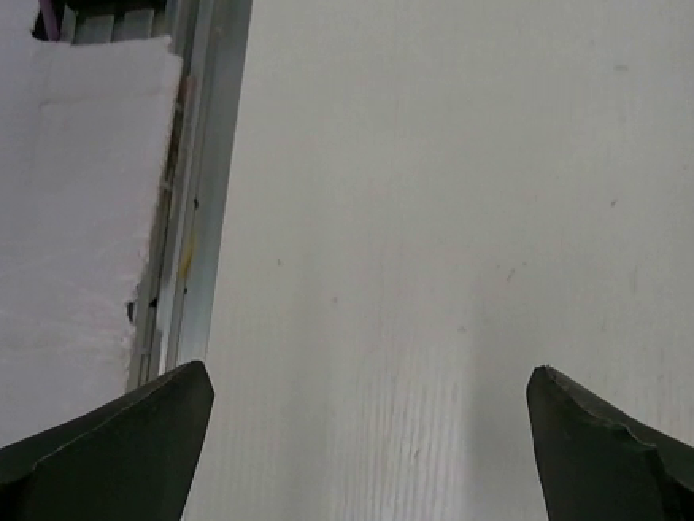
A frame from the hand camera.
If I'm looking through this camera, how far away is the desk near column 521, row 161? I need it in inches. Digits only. 11.7
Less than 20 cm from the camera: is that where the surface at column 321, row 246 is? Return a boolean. False
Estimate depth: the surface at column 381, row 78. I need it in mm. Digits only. 336
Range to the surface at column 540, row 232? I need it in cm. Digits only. 28.5
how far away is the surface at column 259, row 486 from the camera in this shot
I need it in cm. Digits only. 30.0
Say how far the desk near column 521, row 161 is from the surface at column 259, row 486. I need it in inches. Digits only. 8.0
